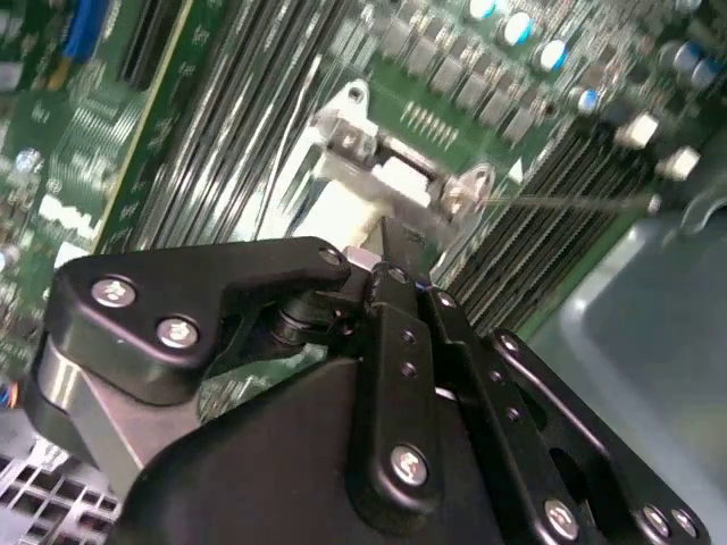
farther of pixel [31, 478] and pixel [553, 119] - pixel [31, 478]
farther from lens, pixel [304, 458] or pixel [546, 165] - pixel [546, 165]
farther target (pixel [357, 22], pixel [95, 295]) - pixel [357, 22]
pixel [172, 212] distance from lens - 175 millimeters
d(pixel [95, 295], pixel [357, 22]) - 127 millimeters
